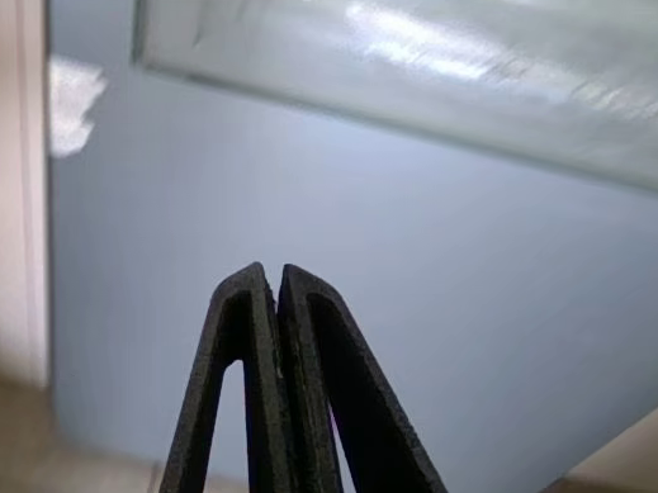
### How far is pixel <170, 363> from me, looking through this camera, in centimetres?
88.7 cm

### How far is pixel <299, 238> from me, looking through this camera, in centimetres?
72.3 cm

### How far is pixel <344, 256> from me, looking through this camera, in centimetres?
74.0 cm

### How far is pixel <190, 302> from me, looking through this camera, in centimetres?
80.1 cm

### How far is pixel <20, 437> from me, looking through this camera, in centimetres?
106.0 cm

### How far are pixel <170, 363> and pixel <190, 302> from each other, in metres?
0.119 m

